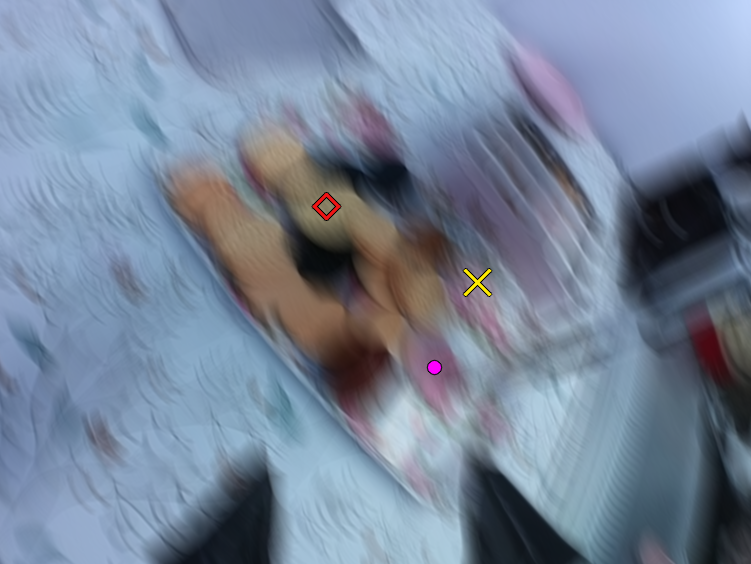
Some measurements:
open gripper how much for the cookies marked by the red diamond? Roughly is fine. 5 centimeters.
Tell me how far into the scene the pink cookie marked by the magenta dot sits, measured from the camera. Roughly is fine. 29 centimeters.
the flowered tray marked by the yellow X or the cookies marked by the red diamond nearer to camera The cookies.
